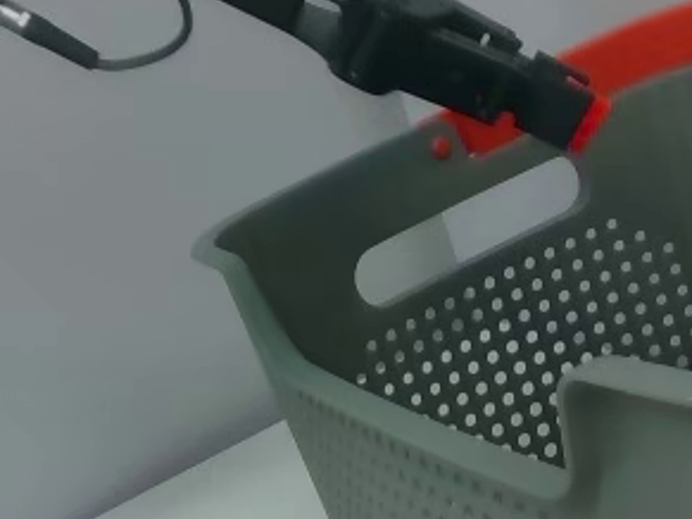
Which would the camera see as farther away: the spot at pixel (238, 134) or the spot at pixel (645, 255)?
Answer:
the spot at pixel (238, 134)
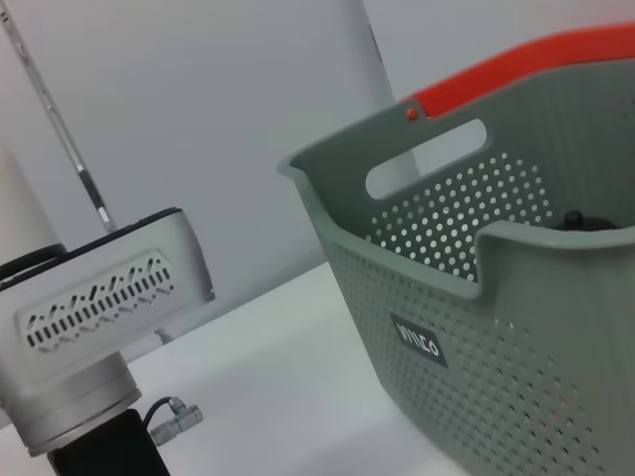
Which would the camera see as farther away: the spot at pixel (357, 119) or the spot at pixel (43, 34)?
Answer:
the spot at pixel (357, 119)
